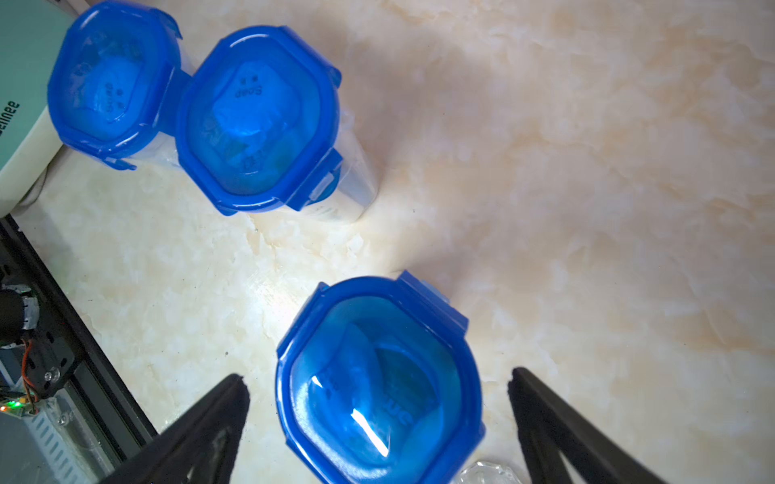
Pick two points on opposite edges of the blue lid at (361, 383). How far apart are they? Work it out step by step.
Physical span ≈ 8.7 cm
Opposite edges: (275, 390), (478, 374)
Span in pixels = √((478 - 275)² + (390 - 374)²) = 204 px
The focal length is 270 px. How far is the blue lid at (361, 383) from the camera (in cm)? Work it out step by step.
Distance from the camera = focal length · physical span / span in pixels = 270 · 8.7 / 204 = 11.5 cm
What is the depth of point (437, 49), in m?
0.265
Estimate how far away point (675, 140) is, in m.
0.223
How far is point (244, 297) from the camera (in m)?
0.287
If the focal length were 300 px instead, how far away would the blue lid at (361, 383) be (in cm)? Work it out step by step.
Distance from the camera = focal length · physical span / span in pixels = 300 · 8.7 / 204 = 12.8 cm
